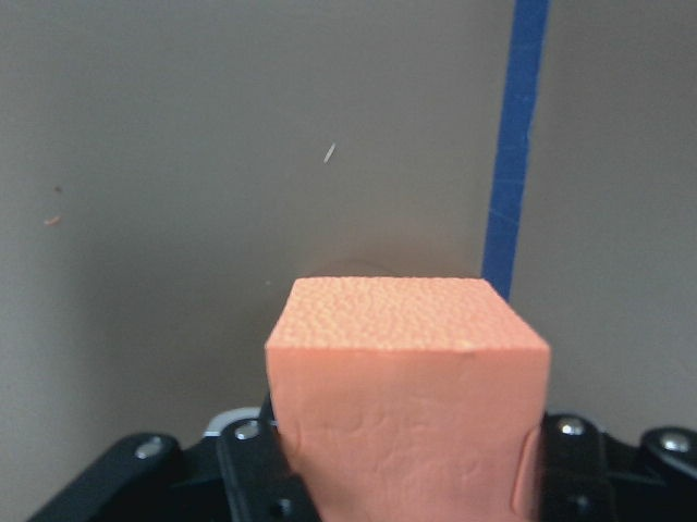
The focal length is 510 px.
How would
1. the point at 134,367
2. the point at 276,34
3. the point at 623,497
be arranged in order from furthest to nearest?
the point at 134,367 > the point at 276,34 > the point at 623,497

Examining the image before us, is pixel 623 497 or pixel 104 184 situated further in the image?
pixel 104 184

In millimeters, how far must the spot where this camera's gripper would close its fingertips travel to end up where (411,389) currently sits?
57

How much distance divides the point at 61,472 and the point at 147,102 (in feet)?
0.428

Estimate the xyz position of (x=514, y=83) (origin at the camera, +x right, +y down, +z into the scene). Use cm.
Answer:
(4.6, -5.2, 15.0)

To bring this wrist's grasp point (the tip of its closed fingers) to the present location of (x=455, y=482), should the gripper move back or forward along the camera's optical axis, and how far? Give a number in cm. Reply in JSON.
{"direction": "back", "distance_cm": 5.1}

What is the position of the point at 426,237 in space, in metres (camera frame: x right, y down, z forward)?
(0.021, -0.007, 0.159)

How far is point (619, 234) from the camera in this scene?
0.521 ft

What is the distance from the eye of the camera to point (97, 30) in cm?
14.8

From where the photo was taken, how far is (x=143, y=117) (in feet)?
0.501

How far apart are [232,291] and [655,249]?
0.134 meters

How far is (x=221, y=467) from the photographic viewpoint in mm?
102

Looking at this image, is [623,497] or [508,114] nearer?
[623,497]

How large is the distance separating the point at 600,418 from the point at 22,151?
0.204 metres

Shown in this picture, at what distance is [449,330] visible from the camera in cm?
11.3

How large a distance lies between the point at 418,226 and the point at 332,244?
0.027 m

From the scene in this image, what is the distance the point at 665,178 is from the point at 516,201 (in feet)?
0.150

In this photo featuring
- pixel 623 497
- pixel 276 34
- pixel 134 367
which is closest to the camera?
pixel 623 497

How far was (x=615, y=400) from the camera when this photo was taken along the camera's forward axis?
0.558 feet

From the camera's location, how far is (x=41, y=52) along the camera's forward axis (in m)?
0.149

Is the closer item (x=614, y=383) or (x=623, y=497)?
(x=623, y=497)

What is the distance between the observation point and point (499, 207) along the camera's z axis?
157 millimetres

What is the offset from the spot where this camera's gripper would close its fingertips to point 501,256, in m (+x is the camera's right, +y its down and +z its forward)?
(0.034, -0.040, 0.001)

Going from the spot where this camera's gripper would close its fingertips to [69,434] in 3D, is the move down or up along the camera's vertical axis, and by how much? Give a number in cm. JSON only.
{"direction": "down", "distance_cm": 2.1}

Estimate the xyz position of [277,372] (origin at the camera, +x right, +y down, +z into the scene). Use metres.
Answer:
(-0.016, 0.023, 0.104)

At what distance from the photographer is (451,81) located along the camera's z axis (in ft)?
0.492

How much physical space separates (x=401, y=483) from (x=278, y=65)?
0.384 ft
